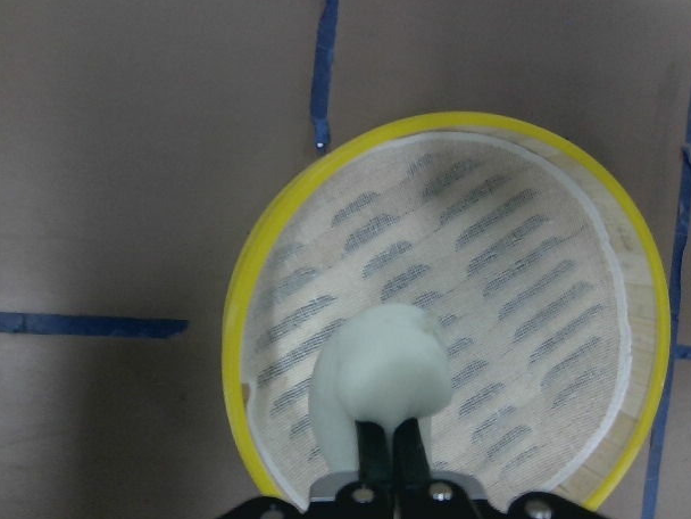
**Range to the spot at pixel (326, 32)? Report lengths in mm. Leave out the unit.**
283

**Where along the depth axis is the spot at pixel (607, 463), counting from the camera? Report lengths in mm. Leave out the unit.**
270

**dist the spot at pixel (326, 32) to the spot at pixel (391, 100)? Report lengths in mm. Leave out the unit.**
50

